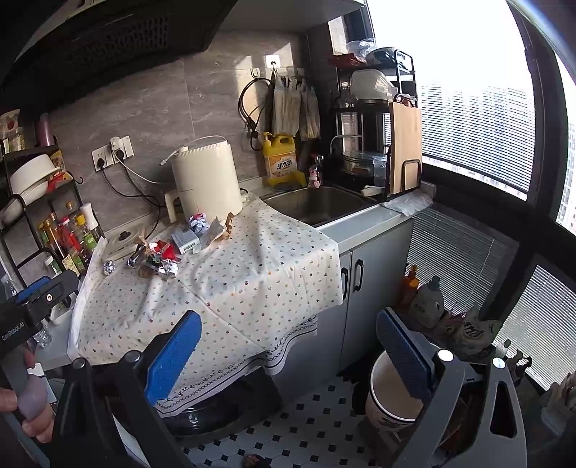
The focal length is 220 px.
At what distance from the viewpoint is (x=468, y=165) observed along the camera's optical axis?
0.568 meters

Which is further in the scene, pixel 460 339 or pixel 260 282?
pixel 460 339

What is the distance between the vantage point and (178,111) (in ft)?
2.194

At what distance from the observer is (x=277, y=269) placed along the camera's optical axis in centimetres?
46.9

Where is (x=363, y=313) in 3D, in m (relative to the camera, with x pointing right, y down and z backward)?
(0.299, 0.263, -0.808)

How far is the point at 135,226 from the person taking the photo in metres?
0.747

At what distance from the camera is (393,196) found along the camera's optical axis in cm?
71.0

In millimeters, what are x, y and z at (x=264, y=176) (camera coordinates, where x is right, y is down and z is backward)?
(-107, -322, -977)

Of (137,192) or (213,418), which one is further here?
(137,192)

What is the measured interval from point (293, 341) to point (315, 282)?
0.752 feet

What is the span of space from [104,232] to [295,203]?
0.842 m

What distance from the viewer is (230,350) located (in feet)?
1.521

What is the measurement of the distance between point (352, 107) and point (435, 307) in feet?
2.946

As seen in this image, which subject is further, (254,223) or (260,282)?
(254,223)

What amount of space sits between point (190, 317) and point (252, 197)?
0.784 m

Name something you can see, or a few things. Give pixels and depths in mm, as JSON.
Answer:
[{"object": "round cream bin", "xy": [392, 396], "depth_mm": 524}]

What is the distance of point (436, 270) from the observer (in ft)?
2.700

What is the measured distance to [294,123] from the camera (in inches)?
33.41
